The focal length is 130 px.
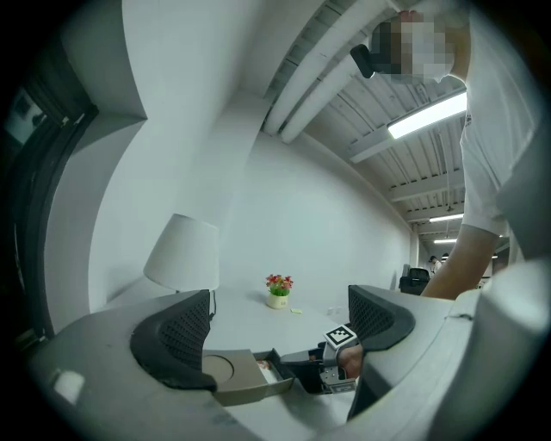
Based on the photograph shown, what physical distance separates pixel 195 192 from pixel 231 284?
2.633 feet

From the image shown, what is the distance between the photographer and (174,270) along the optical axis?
0.745ft

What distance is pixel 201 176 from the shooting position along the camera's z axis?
843 mm

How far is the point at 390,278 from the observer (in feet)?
6.913

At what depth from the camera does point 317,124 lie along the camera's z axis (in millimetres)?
1576

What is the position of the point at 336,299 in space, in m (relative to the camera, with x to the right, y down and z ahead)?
(0.767, 1.010, 1.474)

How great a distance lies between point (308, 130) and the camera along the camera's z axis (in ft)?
4.970

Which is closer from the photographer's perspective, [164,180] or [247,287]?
[164,180]

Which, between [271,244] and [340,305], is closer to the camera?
[271,244]

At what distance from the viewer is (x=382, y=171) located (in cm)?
197.6

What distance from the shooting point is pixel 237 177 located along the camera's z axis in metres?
0.957

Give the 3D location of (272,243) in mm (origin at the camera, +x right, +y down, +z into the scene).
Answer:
(-48, 203, 1234)

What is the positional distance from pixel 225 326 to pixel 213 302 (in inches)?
7.28

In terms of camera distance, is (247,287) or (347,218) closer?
(247,287)

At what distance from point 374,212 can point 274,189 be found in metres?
1.918

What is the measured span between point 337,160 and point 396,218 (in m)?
2.139

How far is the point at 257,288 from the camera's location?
112.1cm

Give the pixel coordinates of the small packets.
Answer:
(263, 368)
